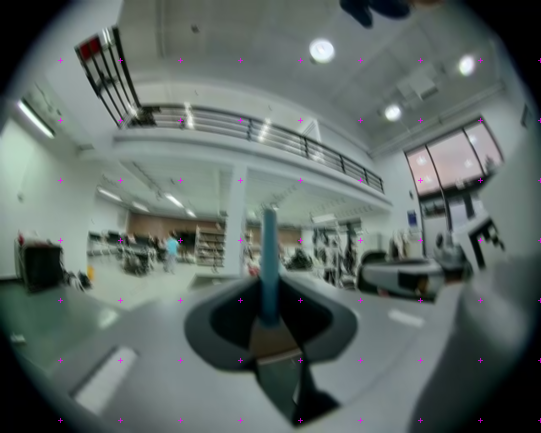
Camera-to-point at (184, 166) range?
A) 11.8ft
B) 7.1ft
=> B
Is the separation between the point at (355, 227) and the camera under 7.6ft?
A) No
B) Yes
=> A
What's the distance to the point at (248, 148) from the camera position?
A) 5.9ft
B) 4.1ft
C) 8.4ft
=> A
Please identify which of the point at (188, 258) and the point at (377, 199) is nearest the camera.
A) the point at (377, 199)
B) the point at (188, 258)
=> A
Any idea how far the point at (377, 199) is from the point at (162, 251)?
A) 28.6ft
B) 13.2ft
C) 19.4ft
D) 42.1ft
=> A
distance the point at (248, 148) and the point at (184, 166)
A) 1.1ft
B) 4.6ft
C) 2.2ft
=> B
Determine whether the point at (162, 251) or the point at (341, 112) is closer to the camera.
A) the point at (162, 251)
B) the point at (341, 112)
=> B
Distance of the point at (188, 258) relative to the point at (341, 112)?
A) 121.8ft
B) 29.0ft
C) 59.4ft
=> B
